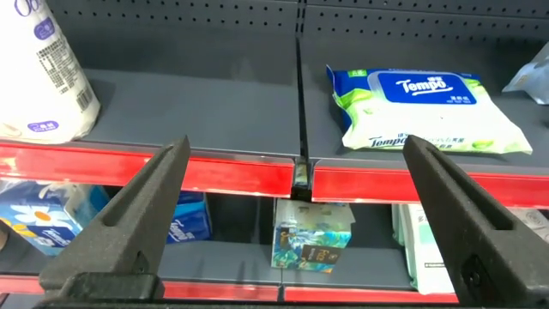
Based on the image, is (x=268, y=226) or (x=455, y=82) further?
(x=268, y=226)

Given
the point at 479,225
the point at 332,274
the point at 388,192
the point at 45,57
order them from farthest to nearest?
the point at 332,274 > the point at 388,192 > the point at 45,57 > the point at 479,225

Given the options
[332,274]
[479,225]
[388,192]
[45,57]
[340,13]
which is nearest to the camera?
[479,225]

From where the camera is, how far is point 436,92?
305 millimetres

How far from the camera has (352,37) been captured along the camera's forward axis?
1.660ft

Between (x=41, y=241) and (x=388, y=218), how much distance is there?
0.806 metres

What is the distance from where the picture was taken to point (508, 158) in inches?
12.11

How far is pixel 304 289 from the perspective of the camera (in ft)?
2.052

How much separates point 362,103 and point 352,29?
0.871 ft

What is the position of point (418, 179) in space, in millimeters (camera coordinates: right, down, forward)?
(59, 11, 114)

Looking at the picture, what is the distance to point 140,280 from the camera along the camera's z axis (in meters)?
0.061

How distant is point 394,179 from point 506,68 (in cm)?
33.9

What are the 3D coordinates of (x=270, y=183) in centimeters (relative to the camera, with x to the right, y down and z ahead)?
(-0.3, 3.1, 29.2)

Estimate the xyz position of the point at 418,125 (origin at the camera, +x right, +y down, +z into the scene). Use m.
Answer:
(0.149, -0.028, 0.287)

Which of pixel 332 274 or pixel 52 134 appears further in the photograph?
pixel 332 274

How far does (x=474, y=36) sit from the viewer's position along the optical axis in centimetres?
49.8

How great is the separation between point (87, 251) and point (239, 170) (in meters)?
0.219

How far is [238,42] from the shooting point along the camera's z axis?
1.548 ft

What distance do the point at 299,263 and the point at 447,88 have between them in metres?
0.461

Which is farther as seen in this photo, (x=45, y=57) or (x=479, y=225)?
(x=45, y=57)

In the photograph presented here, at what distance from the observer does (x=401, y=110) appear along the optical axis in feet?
0.943

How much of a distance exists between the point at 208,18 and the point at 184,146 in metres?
0.443

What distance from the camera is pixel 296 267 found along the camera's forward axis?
0.642 meters
